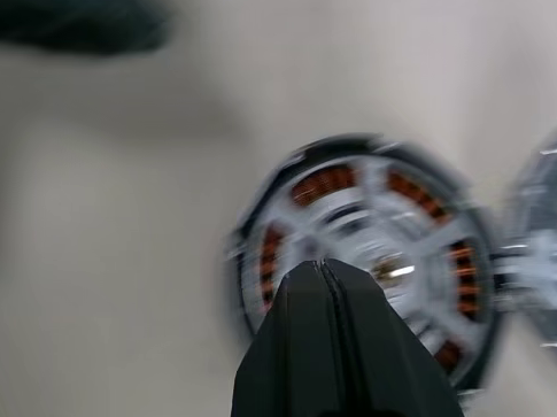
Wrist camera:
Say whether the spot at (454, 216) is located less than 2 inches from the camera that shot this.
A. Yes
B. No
B.
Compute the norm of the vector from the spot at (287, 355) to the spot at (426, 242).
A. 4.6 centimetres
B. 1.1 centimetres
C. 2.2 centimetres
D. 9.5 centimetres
D.
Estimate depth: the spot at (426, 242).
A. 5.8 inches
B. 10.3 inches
A.
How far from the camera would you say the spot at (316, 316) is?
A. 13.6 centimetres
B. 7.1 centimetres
B.
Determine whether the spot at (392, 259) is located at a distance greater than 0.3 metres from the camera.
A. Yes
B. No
B.
